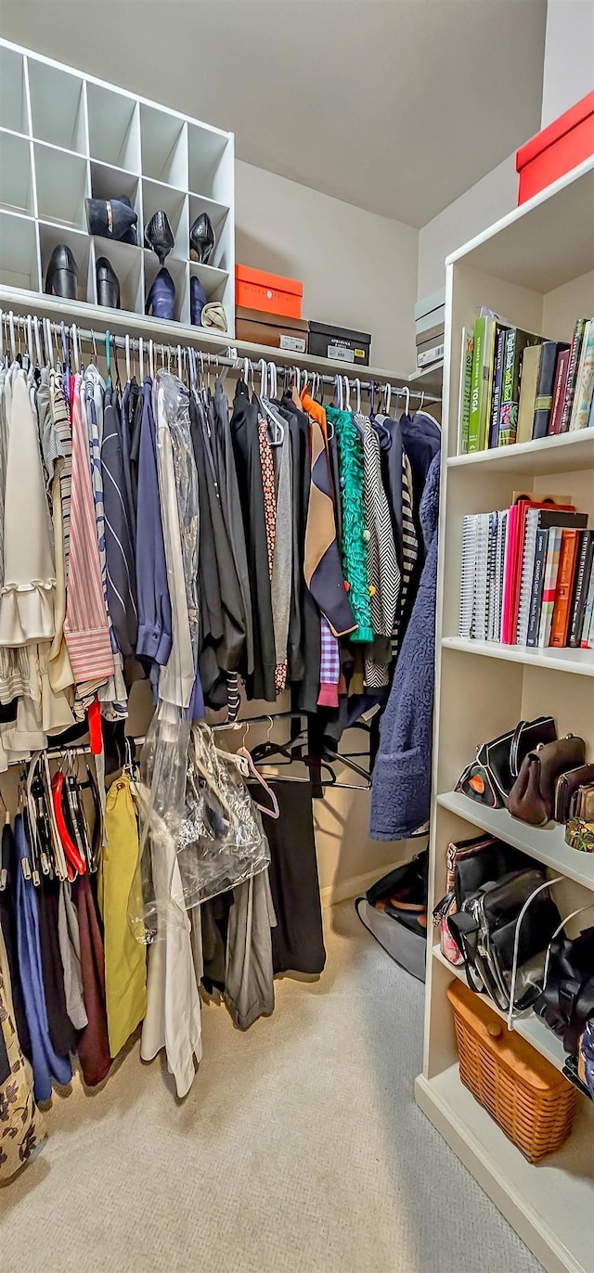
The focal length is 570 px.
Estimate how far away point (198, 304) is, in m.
1.587
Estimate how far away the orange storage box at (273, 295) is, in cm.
167.5
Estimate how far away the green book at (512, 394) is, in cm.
116.8
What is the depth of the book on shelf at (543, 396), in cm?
109.8
